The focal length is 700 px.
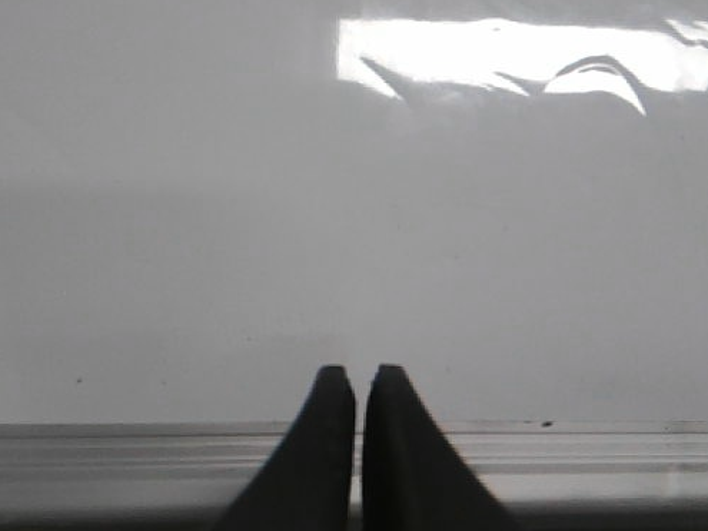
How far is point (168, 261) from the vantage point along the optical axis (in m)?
0.17

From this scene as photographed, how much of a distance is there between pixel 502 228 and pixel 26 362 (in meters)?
0.12

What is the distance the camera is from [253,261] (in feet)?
0.57

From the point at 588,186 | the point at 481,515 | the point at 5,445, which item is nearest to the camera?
the point at 481,515

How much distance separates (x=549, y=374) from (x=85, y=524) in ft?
0.37

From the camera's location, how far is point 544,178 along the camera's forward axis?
185mm

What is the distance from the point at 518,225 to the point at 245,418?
0.08 m

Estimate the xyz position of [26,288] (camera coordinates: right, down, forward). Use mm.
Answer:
(-76, 5, 168)

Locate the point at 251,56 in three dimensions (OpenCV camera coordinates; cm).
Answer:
(-2.7, -5.5, 18.1)

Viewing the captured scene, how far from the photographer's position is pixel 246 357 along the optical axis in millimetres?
171

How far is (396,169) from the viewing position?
18.1 cm

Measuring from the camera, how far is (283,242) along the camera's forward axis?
0.17 m

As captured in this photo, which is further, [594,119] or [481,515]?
[594,119]

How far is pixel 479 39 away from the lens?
19.2cm

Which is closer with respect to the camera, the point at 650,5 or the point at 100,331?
the point at 100,331

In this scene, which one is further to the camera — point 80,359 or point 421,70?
point 421,70

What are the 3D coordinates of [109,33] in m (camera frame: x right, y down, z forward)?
(-0.063, -0.060, 0.180)

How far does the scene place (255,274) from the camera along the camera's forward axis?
0.571 ft

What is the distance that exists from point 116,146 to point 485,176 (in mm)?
94

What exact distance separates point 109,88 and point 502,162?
10.3 cm

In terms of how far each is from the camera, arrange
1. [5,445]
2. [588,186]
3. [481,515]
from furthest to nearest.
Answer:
1. [588,186]
2. [5,445]
3. [481,515]

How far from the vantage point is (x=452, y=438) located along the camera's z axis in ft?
0.57

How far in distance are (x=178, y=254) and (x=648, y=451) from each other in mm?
125
